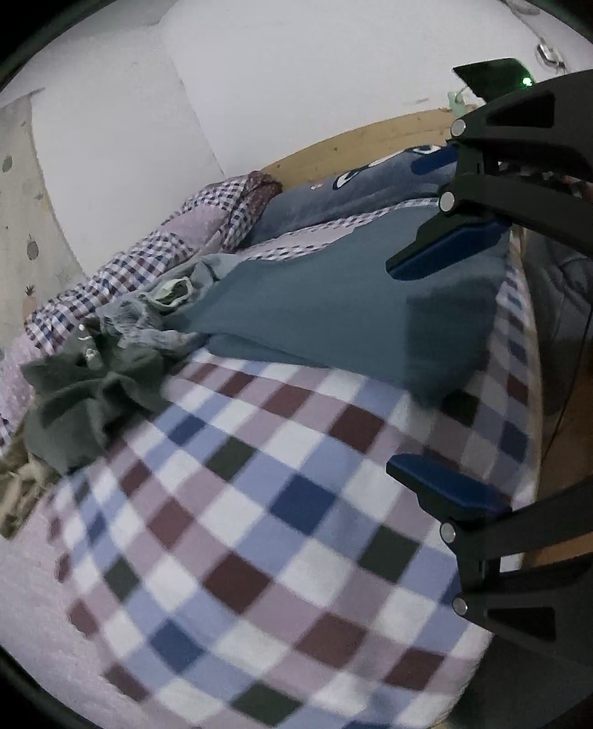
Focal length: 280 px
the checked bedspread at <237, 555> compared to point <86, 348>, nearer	The checked bedspread at <237, 555>
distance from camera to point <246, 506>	119 mm
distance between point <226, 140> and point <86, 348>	1699 mm
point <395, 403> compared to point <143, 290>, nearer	Point <395, 403>
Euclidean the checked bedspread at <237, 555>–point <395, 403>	115 mm
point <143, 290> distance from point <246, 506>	485 mm
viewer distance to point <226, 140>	1249 mm
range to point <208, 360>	240 mm
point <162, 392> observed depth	217 mm
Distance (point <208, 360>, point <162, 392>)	51 mm
